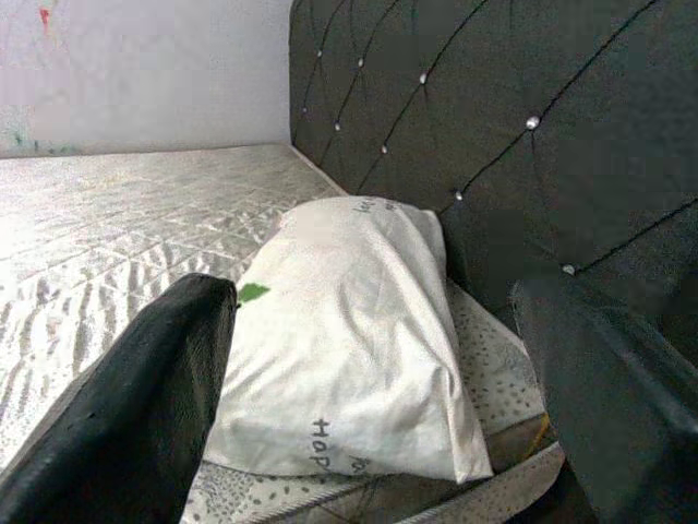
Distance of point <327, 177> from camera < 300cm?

yes

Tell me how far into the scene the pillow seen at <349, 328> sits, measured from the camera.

around 47.8cm

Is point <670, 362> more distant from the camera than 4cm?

yes

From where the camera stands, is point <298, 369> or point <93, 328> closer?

point <298, 369>

